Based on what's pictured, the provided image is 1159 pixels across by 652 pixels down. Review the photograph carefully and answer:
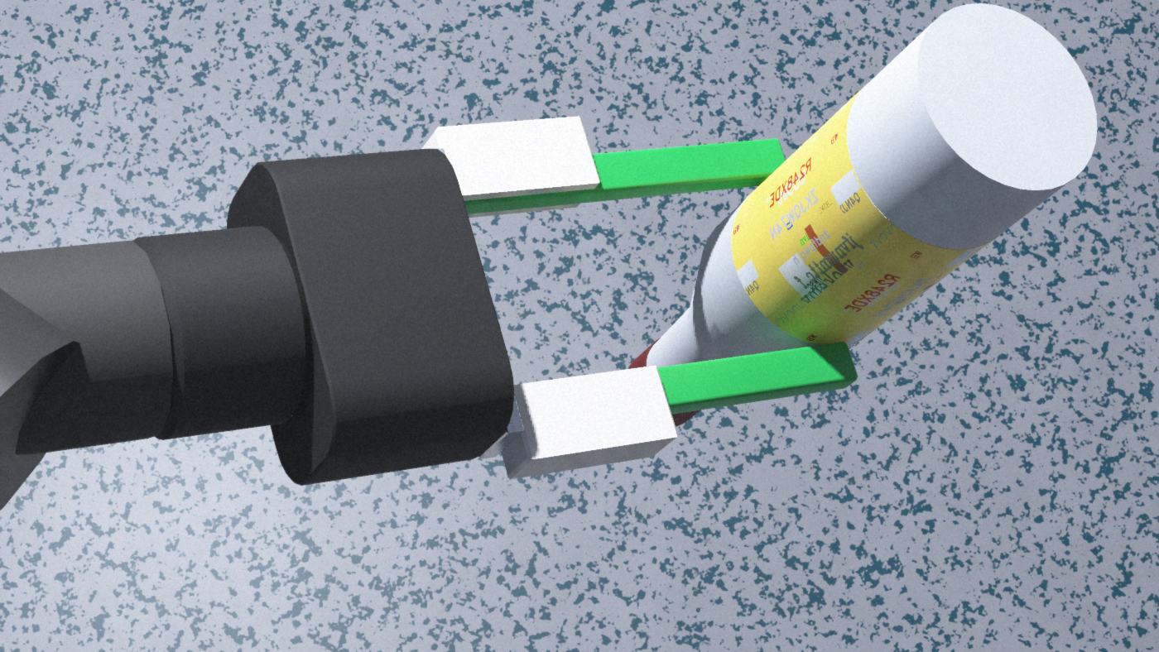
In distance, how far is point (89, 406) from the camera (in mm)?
606

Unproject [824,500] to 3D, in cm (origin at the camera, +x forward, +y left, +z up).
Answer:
(205.8, -22.2, -15.8)

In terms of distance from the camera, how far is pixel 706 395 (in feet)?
2.296

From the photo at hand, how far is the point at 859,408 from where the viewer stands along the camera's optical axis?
2.086 metres

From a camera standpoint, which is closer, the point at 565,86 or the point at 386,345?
the point at 386,345

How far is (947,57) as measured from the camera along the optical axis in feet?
2.109

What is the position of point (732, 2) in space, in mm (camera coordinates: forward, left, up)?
(2193, -147, 313)

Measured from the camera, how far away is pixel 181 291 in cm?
61.5

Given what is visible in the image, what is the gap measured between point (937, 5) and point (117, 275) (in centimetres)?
169.4

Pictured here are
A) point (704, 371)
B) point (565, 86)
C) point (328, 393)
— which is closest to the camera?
point (328, 393)

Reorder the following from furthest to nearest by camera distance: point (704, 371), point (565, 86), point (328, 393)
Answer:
point (565, 86) → point (704, 371) → point (328, 393)

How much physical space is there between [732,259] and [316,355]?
160mm

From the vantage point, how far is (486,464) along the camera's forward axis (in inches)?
80.32

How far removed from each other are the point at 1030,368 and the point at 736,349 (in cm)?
141.3

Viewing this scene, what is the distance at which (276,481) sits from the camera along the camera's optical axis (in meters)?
2.019

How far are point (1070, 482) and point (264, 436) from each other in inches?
28.92

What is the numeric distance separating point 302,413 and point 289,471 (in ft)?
0.077

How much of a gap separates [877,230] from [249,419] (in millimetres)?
191

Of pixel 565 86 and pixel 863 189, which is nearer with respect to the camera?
pixel 863 189

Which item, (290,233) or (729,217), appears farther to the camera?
(729,217)

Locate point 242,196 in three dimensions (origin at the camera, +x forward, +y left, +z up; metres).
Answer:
(0.669, 0.099, 0.038)

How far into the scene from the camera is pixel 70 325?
0.600 m

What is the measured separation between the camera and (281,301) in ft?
2.055
